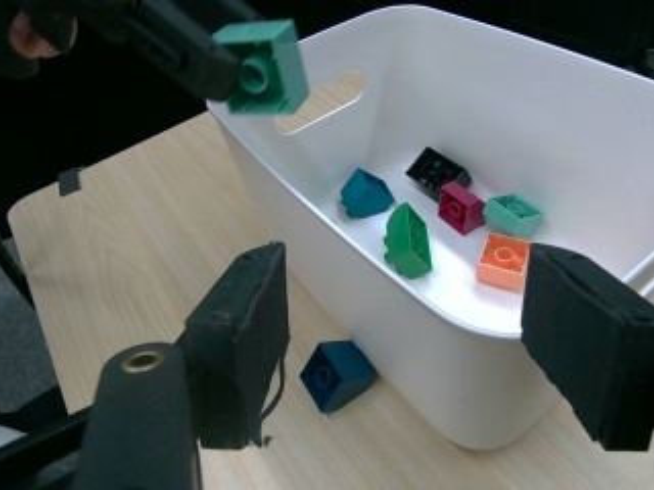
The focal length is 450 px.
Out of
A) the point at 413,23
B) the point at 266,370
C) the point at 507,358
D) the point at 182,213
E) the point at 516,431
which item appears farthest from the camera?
the point at 182,213

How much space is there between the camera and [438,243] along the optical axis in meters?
0.35

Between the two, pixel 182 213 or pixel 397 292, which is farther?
pixel 182 213

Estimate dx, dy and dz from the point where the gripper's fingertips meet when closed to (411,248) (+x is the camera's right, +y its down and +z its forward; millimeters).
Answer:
(42, -4, 202)

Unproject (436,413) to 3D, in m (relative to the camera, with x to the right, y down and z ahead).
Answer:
(0.058, 0.090, 0.231)

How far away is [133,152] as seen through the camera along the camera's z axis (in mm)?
533

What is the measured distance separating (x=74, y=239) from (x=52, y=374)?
32.95 inches

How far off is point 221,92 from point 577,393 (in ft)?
0.54

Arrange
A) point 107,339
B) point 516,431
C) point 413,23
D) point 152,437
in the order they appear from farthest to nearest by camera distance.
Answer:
1. point 107,339
2. point 413,23
3. point 516,431
4. point 152,437

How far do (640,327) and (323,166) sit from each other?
1.077ft

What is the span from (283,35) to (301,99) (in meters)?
0.03

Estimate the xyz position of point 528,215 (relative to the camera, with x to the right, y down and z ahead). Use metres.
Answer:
(0.155, -0.023, 0.328)

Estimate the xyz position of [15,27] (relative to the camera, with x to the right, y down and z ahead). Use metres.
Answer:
(-0.142, -0.100, 0.216)

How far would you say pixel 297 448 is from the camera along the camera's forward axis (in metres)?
0.27

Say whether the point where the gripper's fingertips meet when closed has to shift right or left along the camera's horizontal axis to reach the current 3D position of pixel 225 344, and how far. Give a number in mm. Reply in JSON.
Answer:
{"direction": "left", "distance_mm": 34}

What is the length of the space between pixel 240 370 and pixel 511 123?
0.30m

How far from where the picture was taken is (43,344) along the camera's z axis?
3.845ft

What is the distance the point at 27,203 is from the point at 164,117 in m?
0.55

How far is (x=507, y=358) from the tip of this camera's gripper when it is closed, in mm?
70

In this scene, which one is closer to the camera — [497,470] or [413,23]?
[497,470]

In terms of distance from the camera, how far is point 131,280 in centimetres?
39.5

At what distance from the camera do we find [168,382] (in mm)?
63

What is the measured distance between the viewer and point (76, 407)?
1.059 ft

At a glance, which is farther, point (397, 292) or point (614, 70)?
point (614, 70)

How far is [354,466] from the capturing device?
259 mm

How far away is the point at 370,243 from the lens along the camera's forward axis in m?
0.37

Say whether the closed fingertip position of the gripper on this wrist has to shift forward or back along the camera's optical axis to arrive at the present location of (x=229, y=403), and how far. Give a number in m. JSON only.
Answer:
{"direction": "back", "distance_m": 0.040}
